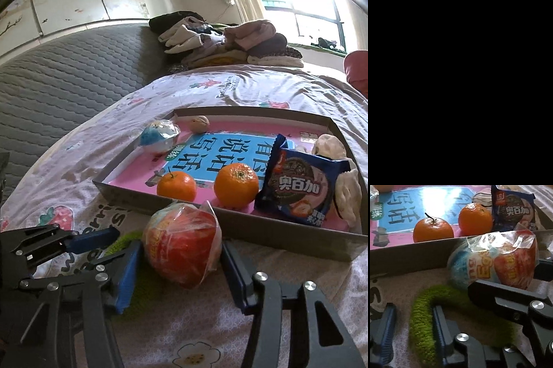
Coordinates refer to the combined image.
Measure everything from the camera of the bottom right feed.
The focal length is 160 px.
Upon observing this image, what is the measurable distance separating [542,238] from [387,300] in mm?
198

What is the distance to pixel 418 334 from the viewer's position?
99 millimetres

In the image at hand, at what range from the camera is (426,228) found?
0.432ft

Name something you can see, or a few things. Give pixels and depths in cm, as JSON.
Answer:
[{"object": "headband", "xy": [425, 321], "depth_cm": 10.5}, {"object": "tray", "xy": [377, 263], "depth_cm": 11.5}]

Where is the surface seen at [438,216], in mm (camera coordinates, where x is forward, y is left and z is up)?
(192, 27, 78)

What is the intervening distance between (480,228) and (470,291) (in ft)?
0.270

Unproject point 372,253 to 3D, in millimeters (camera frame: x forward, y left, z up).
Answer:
(105, 68, 17)

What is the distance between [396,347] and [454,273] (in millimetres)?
71

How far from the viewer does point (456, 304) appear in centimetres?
12.1

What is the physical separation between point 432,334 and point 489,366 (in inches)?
1.78

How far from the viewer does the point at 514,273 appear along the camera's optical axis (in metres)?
0.107

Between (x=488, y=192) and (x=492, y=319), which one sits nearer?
(x=492, y=319)

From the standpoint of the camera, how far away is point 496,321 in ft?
0.400

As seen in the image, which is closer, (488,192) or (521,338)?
(521,338)

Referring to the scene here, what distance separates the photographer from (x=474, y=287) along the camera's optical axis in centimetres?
10.5

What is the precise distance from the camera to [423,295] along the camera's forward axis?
0.389 ft

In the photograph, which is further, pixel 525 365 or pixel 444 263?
pixel 444 263

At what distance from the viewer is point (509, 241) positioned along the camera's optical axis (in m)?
0.114
